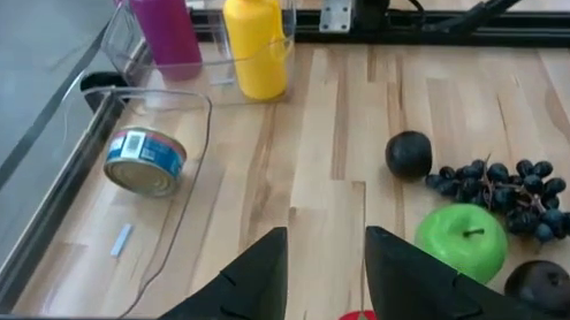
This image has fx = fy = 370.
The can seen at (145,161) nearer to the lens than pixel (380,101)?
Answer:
yes
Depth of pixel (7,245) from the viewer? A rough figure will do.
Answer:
41 centimeters
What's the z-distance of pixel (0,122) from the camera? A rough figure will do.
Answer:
190 centimeters
